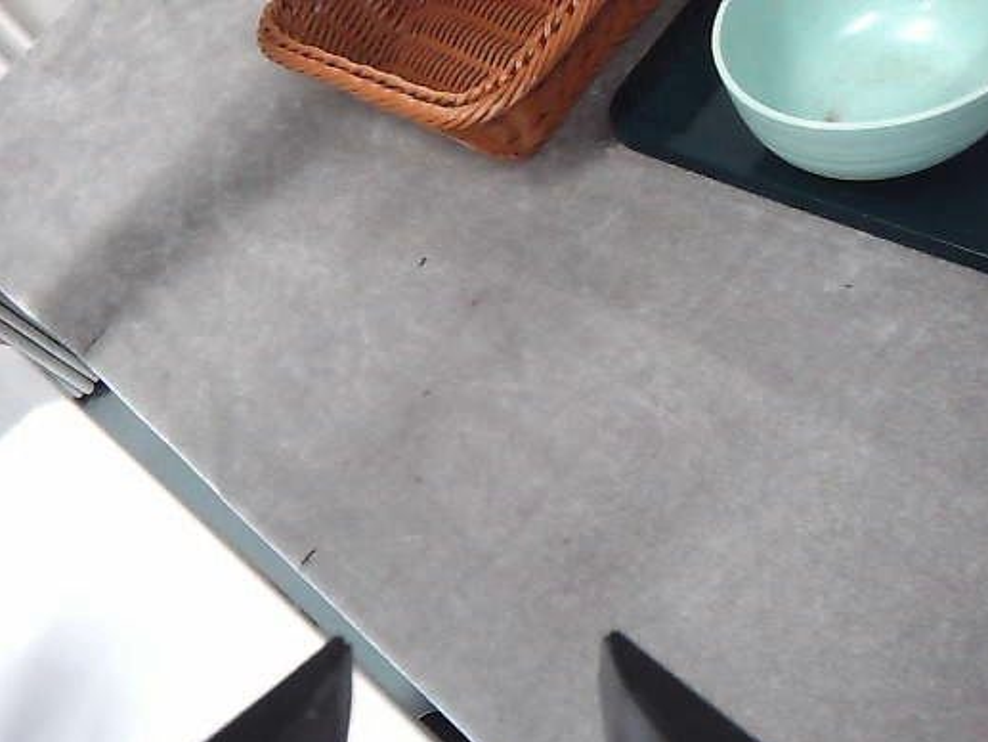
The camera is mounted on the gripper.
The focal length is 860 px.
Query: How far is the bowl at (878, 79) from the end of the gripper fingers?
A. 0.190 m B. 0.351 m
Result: B.
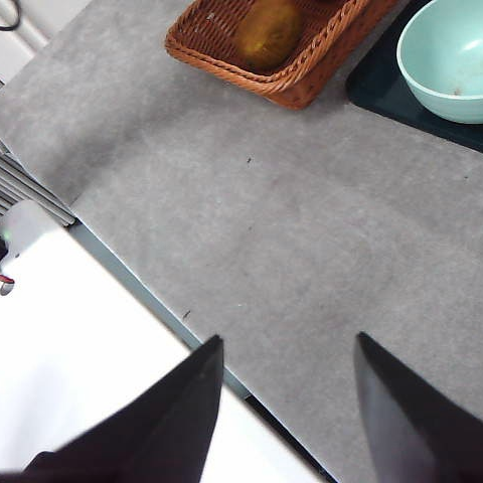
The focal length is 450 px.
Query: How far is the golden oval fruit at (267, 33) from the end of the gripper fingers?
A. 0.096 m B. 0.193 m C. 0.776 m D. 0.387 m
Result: D.
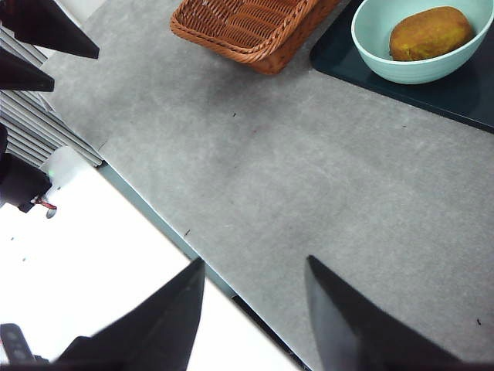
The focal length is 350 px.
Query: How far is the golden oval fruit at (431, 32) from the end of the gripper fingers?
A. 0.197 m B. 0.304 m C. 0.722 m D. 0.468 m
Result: B.
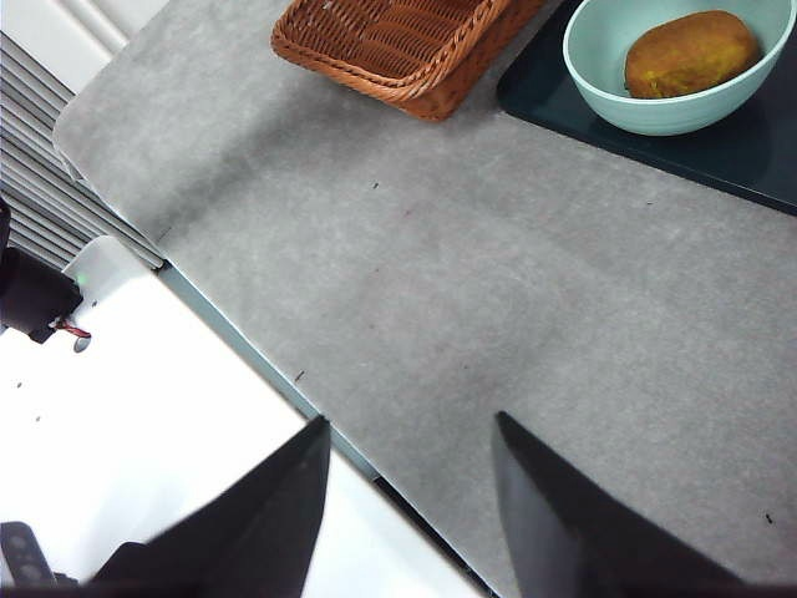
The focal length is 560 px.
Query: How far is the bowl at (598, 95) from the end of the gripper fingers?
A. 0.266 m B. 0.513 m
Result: A.
